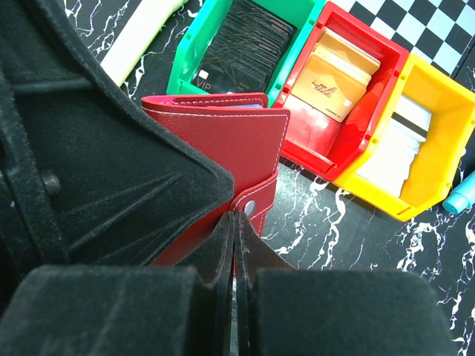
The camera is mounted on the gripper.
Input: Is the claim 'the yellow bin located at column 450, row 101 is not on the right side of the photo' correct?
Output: no
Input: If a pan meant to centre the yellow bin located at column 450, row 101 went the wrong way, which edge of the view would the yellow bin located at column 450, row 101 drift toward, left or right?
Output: right
